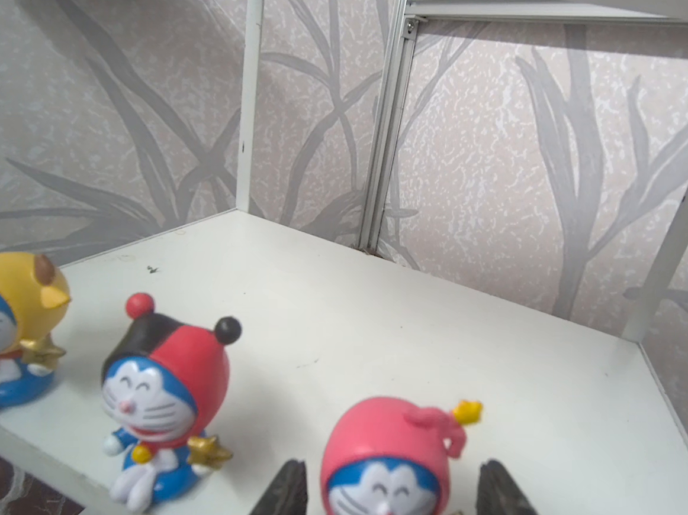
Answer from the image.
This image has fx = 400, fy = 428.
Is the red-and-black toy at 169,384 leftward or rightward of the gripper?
The answer is left.

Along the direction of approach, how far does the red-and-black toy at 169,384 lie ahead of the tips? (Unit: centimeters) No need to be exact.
The red-and-black toy at 169,384: 1 cm.

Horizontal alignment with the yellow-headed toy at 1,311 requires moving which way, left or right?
That's left.

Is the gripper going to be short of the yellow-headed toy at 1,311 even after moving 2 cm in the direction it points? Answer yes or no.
yes

